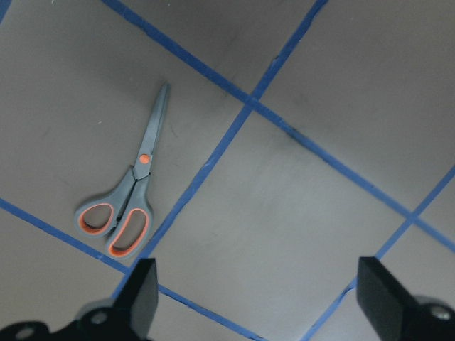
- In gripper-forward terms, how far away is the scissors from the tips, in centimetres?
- around 18.2cm
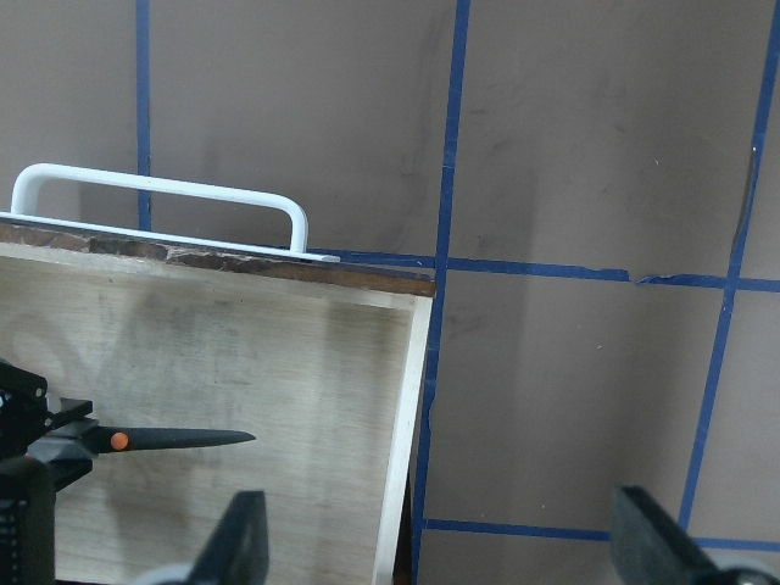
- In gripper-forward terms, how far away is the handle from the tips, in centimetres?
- around 15.9cm
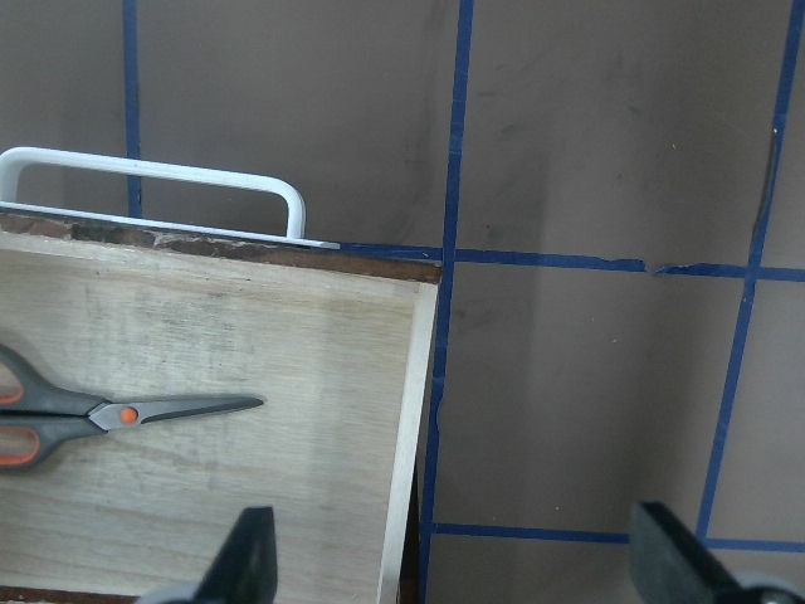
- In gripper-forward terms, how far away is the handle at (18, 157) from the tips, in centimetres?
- around 14.8cm
